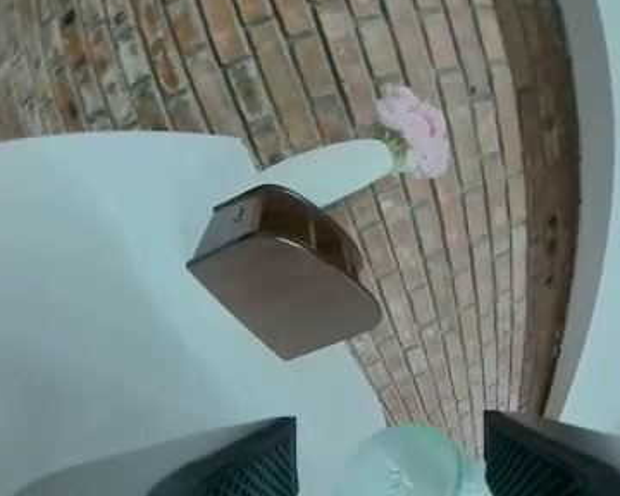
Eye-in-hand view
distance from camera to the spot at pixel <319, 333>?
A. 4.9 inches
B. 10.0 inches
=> B.
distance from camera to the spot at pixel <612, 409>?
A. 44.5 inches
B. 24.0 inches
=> B.
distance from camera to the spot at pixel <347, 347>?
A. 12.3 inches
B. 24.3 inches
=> B.
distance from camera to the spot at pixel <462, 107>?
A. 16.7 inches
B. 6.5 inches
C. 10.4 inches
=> A.
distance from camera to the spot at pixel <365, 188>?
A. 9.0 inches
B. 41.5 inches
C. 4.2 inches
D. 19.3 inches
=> D.
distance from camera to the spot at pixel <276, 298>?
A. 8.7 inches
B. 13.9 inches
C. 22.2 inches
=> A.
